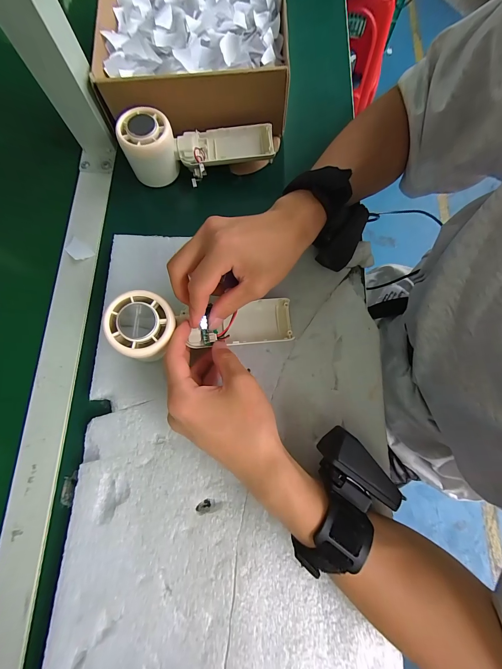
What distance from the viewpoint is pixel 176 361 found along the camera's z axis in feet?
0.698

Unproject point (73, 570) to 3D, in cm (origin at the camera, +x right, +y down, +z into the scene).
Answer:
(-14.8, 19.7, 22.8)

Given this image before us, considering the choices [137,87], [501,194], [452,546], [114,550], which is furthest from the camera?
[452,546]

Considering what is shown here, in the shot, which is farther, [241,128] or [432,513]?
[432,513]

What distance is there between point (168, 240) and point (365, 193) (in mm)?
223

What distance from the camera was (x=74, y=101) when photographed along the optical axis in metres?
0.287

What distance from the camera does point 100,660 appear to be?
213 mm

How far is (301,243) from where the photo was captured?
9.29 inches

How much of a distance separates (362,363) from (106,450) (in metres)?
0.253

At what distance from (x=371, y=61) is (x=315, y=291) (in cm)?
134.6

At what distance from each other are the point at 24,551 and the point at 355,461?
0.299m

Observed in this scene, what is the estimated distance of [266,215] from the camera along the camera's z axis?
23.6 centimetres

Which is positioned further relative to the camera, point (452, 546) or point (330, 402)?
point (452, 546)

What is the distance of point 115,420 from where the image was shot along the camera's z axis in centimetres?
25.5

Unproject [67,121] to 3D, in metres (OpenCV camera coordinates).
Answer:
(-0.206, -0.239, 0.307)

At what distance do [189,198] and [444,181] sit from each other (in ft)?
0.949

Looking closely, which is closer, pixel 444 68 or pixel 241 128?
pixel 444 68

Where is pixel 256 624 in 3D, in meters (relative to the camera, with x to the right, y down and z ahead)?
(0.004, 0.233, 0.219)

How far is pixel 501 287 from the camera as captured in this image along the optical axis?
0.208 meters

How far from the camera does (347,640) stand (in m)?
0.219

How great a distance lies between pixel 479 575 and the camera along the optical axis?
0.835 meters

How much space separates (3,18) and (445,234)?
472 millimetres

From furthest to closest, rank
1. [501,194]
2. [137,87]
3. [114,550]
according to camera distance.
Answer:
[137,87], [114,550], [501,194]
